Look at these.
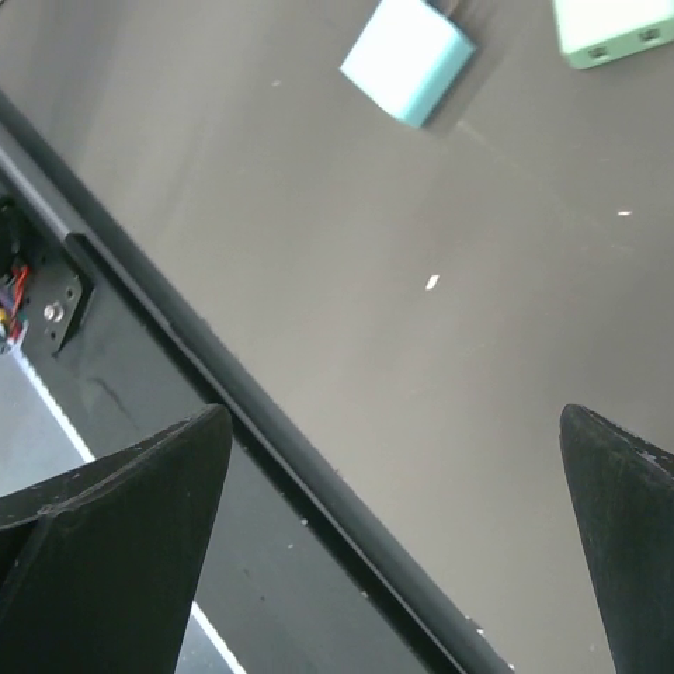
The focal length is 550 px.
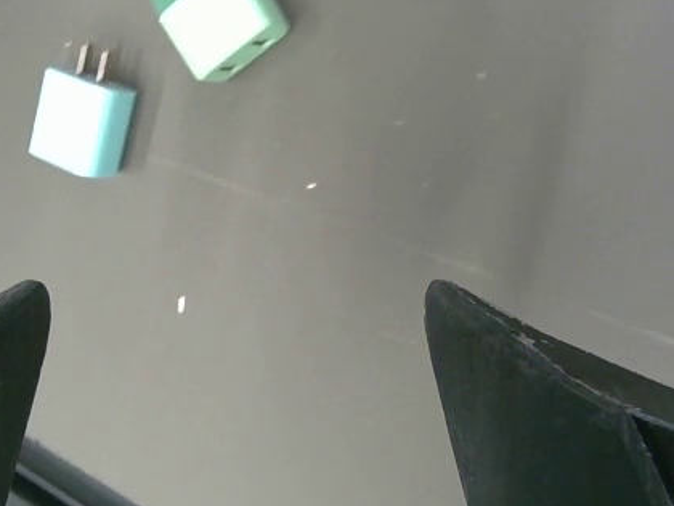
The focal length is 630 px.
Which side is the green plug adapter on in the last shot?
Left
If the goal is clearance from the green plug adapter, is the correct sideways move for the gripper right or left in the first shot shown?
Left
